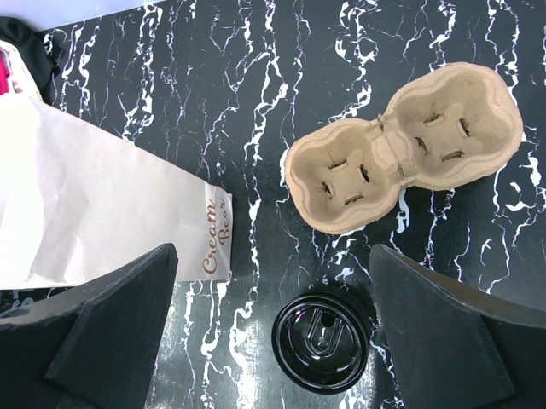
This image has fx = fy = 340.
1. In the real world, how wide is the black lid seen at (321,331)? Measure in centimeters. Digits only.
8.9
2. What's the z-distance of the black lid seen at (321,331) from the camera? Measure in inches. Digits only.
12.4
